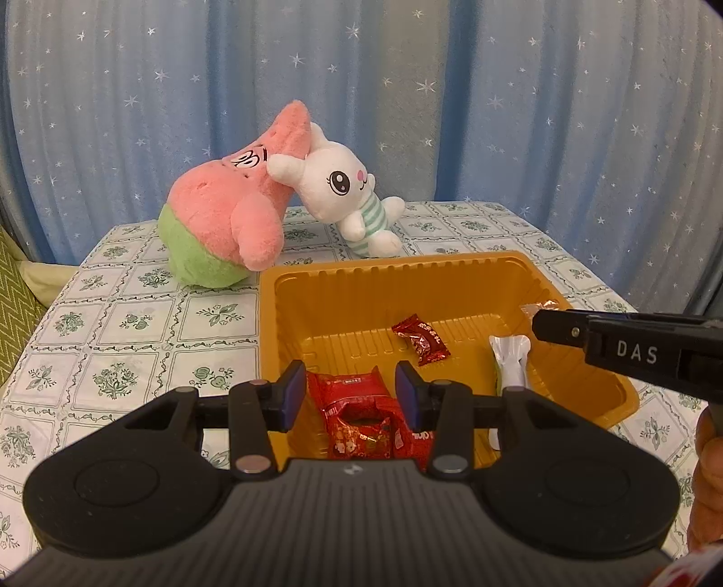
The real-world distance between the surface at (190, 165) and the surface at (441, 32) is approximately 58.7 cm.
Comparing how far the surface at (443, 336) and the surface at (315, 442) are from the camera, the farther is the surface at (443, 336).
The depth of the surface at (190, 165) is 66.6 cm.
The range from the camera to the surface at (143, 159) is 63.5 cm.
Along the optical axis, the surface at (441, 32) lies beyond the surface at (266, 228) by 13.3 cm.
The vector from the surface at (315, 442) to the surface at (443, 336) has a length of 16.5 cm.
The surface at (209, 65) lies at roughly 57.1 cm from the camera.
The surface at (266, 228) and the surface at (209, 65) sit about 54.8 cm from each other.
